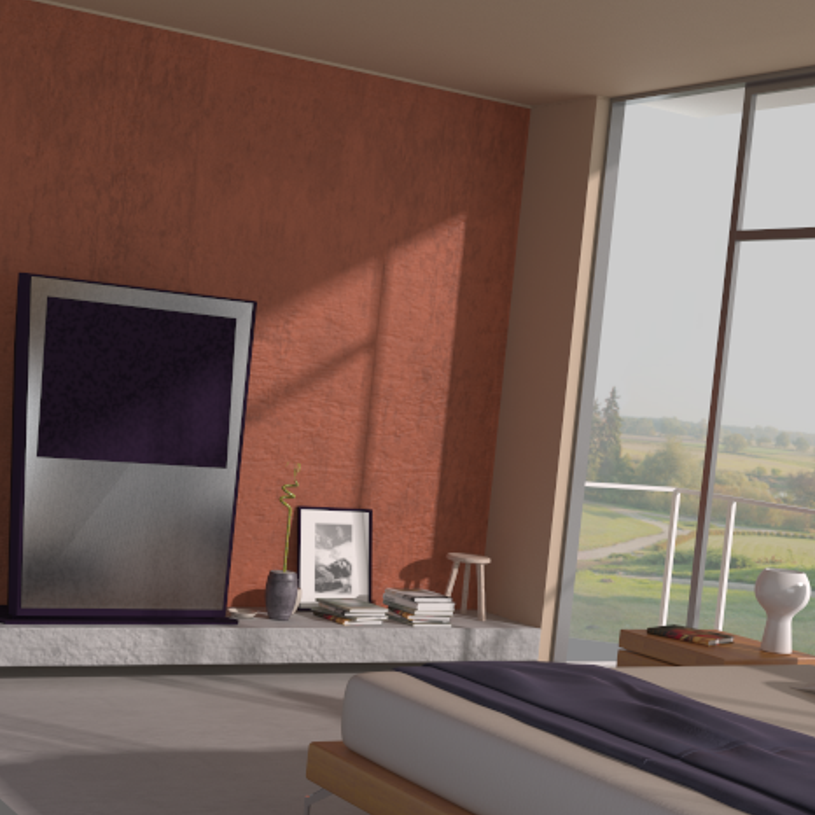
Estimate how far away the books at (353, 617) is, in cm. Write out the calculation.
Opposite edges: (317, 617), (386, 619)
Actual size ≈ 35.8 cm
Size in the image = √((386 - 317)² + (619 - 617)²) = 69 px
Focal length ≈ 1550 px
Depth = focal length · actual size / size in the image = 1550 · 35.8 / 69 = 804.2 cm
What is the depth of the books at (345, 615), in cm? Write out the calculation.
Opposite edges: (313, 613), (387, 617)
Actual size ≈ 39.0 cm
Size in the image = √((387 - 313)² + (617 - 613)²) = 74 px
Depth = focal length · actual size / size in the image = 1550 · 39.0 / 74 = 816.9 cm
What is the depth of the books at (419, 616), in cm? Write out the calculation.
Opposite edges: (387, 614), (451, 619)
Actual size ≈ 34.4 cm
Size in the image = √((451 - 387)² + (619 - 614)²) = 64 px
Depth = focal length · actual size / size in the image = 1550 · 34.4 / 64 = 833.1 cm
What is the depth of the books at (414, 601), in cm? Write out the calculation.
Opposite edges: (382, 600), (453, 603)
Actual size ≈ 37.7 cm
Size in the image = √((453 - 382)² + (603 - 600)²) = 71 px
Depth = focal length · actual size / size in the image = 1550 · 37.7 / 71 = 823.0 cm
